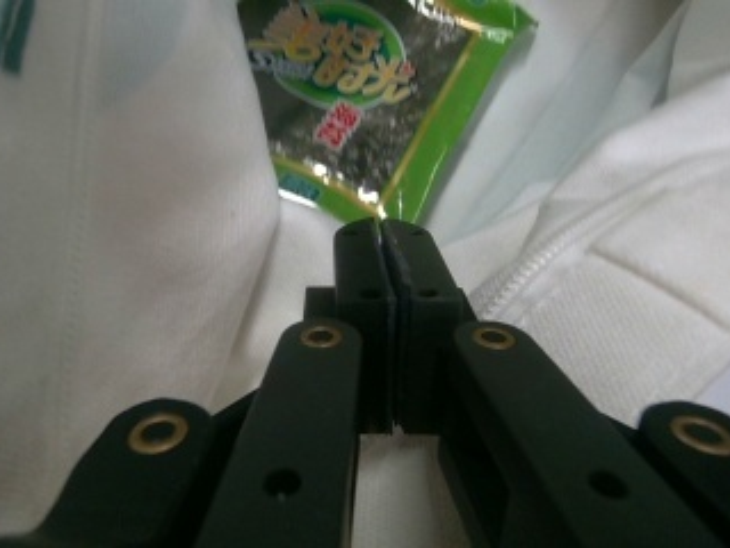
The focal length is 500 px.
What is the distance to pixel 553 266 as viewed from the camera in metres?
0.127

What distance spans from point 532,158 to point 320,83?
0.285 ft

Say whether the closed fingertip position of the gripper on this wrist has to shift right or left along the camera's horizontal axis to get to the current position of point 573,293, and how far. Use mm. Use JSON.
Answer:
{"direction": "right", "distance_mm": 48}

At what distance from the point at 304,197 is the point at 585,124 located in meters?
0.127

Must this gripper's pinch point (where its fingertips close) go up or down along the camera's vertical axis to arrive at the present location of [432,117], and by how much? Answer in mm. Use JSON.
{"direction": "up", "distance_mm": 56}

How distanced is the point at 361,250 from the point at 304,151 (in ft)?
0.221

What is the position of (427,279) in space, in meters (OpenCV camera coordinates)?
(0.011, 0.001, 0.090)

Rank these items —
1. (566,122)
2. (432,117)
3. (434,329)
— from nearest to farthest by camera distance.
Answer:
1. (434,329)
2. (432,117)
3. (566,122)

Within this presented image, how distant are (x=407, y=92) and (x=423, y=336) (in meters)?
0.117

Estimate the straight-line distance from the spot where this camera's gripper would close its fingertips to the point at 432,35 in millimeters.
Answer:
118

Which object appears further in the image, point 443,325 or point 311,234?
point 311,234

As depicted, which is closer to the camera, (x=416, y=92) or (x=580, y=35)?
(x=416, y=92)

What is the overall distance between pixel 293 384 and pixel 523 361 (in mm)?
33

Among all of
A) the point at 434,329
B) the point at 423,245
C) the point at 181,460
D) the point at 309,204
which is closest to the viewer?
the point at 181,460

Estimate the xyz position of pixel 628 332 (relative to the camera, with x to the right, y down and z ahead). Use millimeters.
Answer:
(66, 15, 126)

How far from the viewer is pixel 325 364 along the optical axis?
0.070m

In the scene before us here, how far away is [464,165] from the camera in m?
0.190

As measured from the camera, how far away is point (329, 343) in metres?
0.076

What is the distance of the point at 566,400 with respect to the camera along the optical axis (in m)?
0.063

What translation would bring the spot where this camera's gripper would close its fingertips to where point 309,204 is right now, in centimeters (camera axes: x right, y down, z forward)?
(-2.2, -2.3, 3.6)

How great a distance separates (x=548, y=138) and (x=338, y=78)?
0.288 ft

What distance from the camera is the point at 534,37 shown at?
0.218 meters

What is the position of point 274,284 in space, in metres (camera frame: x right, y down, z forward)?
(-0.026, 0.003, 0.145)

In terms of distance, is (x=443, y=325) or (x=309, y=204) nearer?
(x=443, y=325)

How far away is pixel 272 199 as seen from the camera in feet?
0.496

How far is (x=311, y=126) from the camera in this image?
0.536 ft

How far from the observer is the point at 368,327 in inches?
3.38
